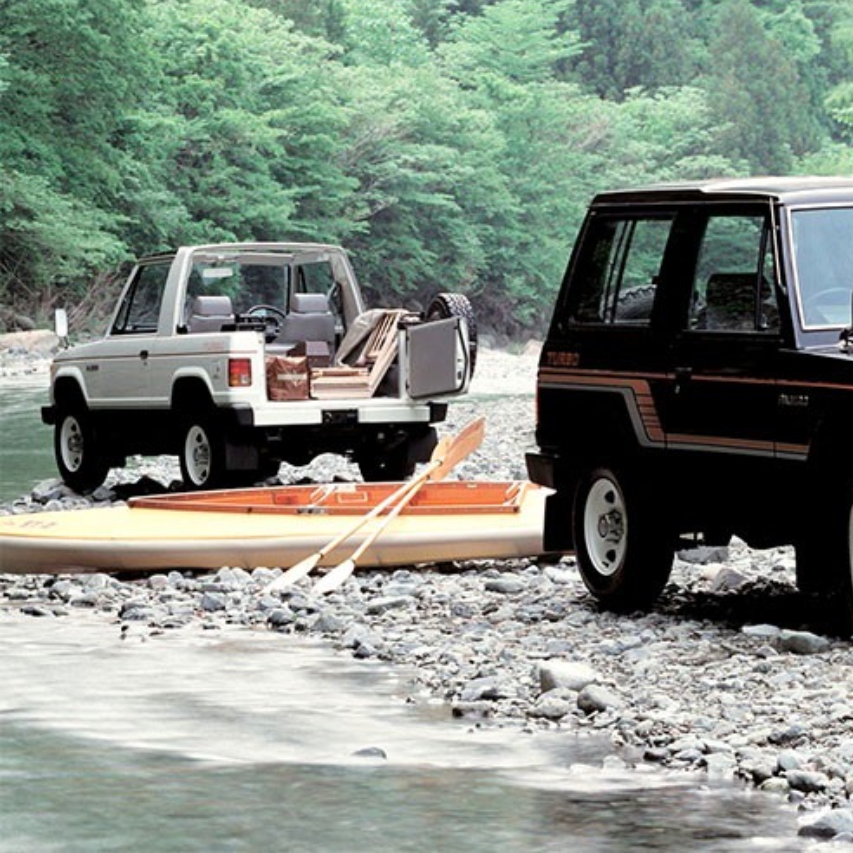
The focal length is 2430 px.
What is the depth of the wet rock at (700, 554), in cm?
1563.3
